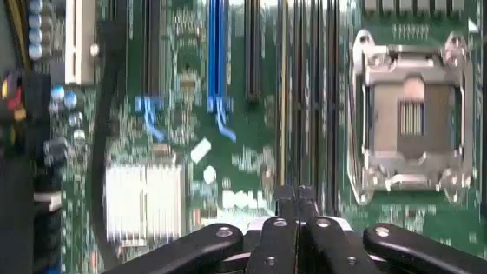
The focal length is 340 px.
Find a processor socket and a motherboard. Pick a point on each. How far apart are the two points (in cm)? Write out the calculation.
Processor socket: at (410, 107), depth ≈ 20.7 cm
Motherboard: at (315, 37), depth ≈ 20.7 cm
Difference in the image plane ≈ 7.1 cm
Depth difference = 20.7 - 20.7 = 0.0 cm
Total distance = √(difference in the image plane² + depth difference²) = √(7.1² + 0.0²) = 7.1 cm
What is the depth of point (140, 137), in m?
0.210
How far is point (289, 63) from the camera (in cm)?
20.8
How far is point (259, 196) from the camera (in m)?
0.209
